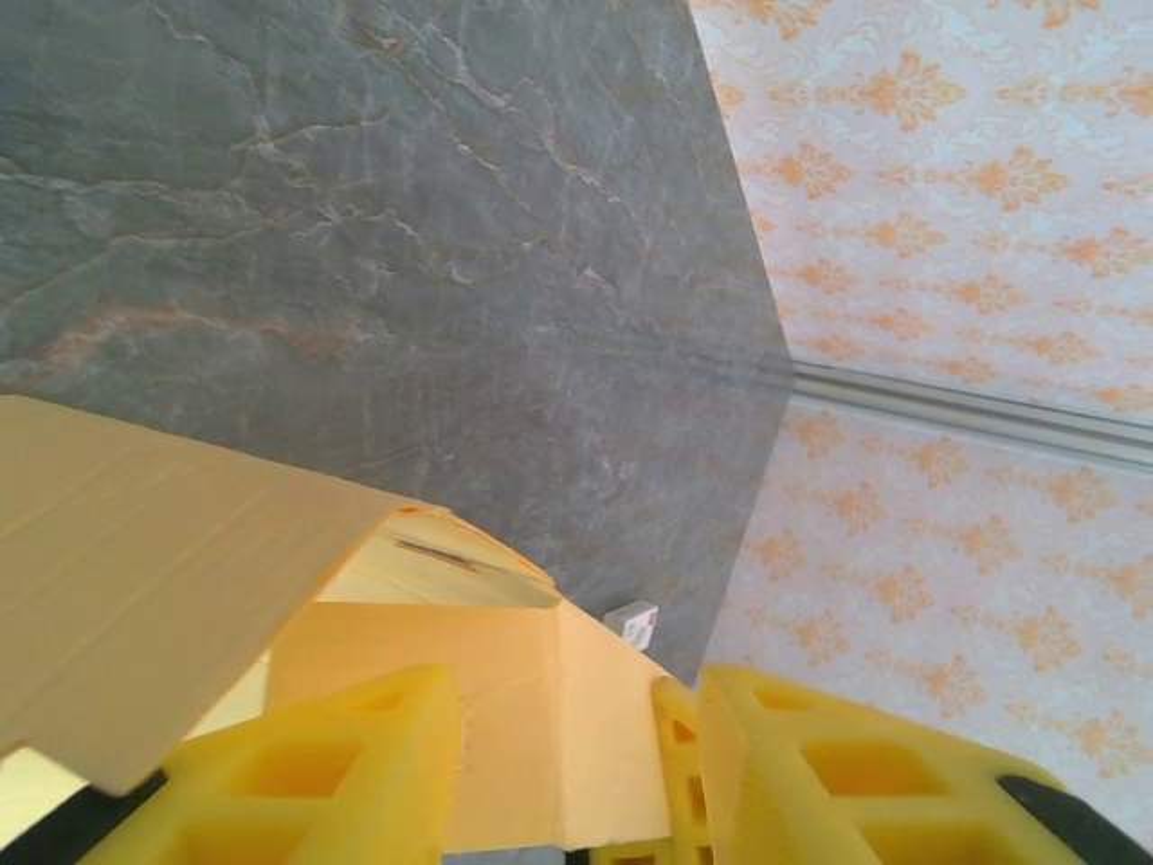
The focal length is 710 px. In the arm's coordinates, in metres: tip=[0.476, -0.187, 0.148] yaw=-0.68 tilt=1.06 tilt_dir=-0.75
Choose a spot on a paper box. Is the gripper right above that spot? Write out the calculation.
Paper box: at (505, 703)
Spot straight below the gripper: (386, 611)
Error right in the image ≈ 0.003 m
Error up in the image ≈ -0.013 m
Image right, in the arm's axes = (cos(yaw), sin(yaw)) = (cos(-0.68), sin(-0.68)) = (0.778, -0.629)
Image up, in the arm's axes = (-sin(yaw), cos(yaw)) = (0.629, 0.778)
Move = error right × image right + error up × image up = 0.003 × (0.778, -0.629) + (-0.013) × (0.629, 0.778) = (-0.006, -0.012) m
Goal = tip + move = (0.476, -0.187) + (-0.006, -0.012) = (0.470, -0.199) m
Length of the move = √((-0.006)² + (-0.012)²) = 0.013 m
Lined up (within 0.02 m)? 0.013 < 0.02, so yes
